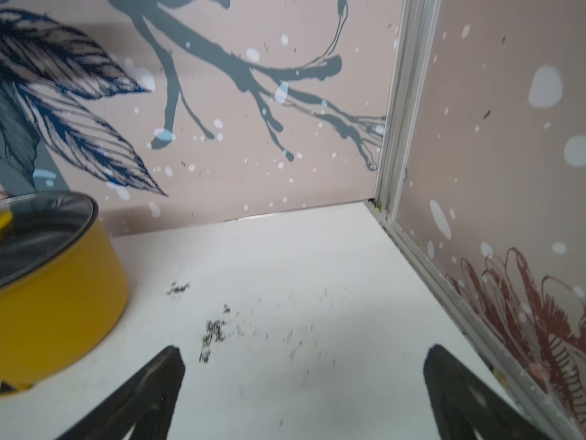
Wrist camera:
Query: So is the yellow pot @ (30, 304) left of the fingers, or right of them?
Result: left
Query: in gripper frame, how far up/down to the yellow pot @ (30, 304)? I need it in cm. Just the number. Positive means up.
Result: -6.6
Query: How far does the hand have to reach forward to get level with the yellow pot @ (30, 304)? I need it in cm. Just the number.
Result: 9.1
